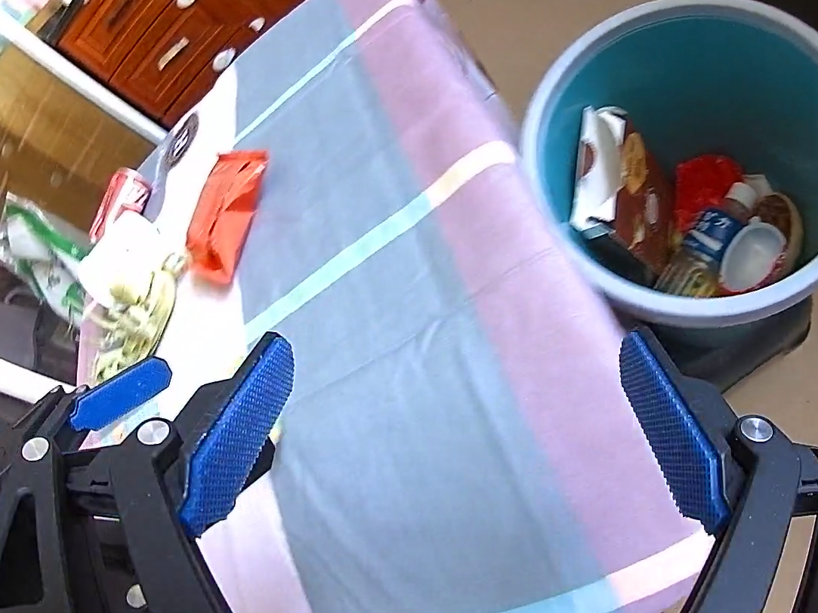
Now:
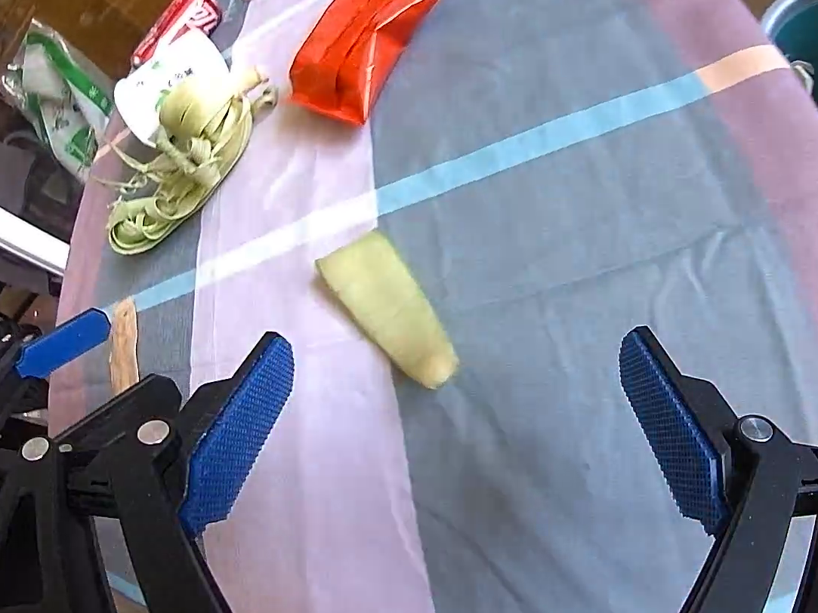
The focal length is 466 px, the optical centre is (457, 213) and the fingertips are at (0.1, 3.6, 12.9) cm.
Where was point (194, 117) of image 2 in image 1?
[129, 292]
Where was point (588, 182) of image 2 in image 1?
[352, 301]
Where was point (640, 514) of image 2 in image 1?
[405, 533]
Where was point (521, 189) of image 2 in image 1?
[316, 313]
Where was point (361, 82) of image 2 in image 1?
[223, 250]
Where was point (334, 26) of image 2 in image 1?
[204, 207]
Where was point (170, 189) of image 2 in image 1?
[131, 342]
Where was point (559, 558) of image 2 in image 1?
[367, 568]
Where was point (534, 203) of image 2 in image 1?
[322, 323]
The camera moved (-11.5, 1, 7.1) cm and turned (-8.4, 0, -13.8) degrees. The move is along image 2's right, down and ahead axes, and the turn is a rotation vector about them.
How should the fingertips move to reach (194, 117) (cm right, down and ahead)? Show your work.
Match in image 1: (129, 292)
Lens distortion: too large to triangulate
Estimated depth ~ 23.2 cm
Right of the camera ~ -15.1 cm
Down from the camera ~ -5.5 cm
Offset = (right, down, depth) - fingertips = (-15.1, -5.5, 23.2) - (0.1, 3.6, 12.9) = (-15.2, -9.1, 10.3) cm
Would the fingertips close on that exact spot? no
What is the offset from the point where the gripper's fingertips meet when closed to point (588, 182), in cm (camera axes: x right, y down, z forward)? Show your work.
Match in image 1: (352, 301)
Lens distortion: small
Corrected for the turn = (352, 301) rotated by (8.4, 0, 13.8) degrees = (344, 205)
Parallax in x = 344 - 588 = -244 px
Pixels from centre = 344 - 457 = -113 px
Depth = (focal length * move right - pixels from centre * move ahead) / parallax = (466 * (-11.5) - (-113) * 7.1) / (-244) = (-5359 - (-802.3)) / (-244) = -4556.7 / (-244) = 18.7 cm
Right of the camera ~ 5.4 cm
Down from the camera ~ -1.3 cm
Offset = (right, down, depth) - fingertips = (5.4, -1.3, 18.7) - (0.1, 3.6, 12.9) = (5.3, -4.9, 5.8) cm
Would the fingertips close on that exact spot? no
